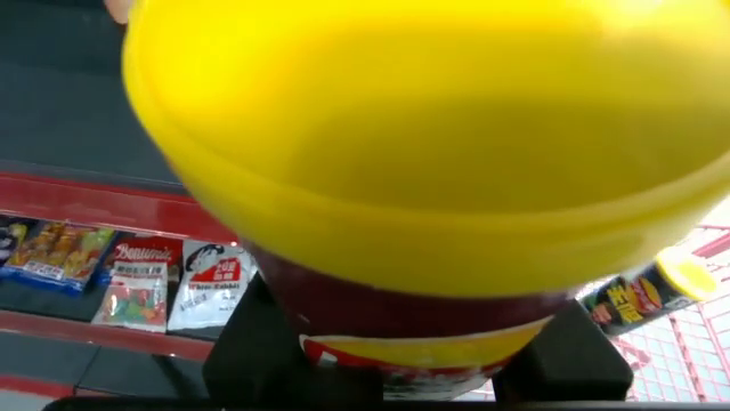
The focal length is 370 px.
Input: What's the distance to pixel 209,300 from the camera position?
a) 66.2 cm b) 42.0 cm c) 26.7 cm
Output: a
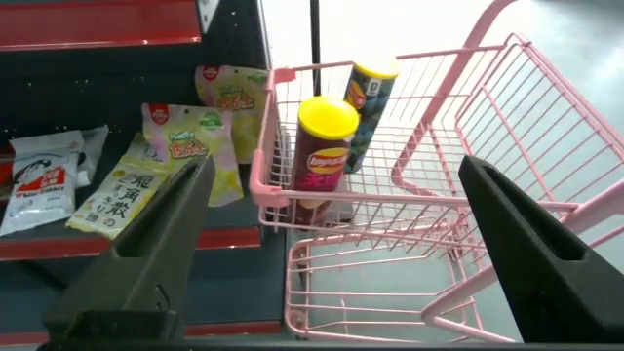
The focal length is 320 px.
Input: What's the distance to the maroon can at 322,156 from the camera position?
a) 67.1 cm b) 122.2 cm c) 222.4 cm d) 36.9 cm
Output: d
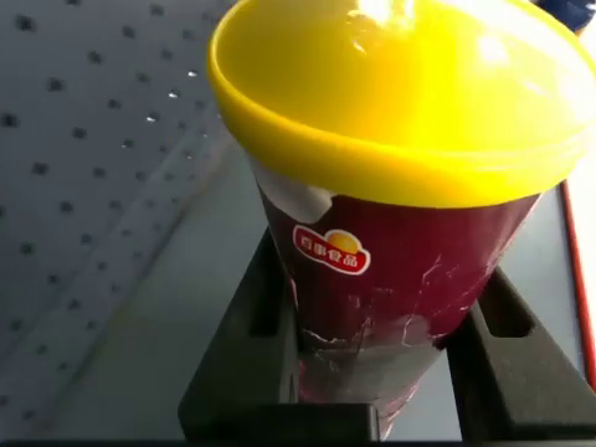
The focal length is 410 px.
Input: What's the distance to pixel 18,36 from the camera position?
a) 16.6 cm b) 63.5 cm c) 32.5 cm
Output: a
